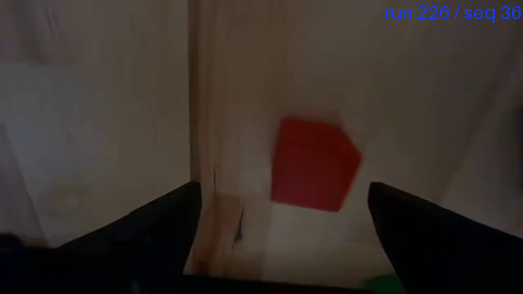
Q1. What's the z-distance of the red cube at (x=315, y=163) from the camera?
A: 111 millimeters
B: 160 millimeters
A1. A

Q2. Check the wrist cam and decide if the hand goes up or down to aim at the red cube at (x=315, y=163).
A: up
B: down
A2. A

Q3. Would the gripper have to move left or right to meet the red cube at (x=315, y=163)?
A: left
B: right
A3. B

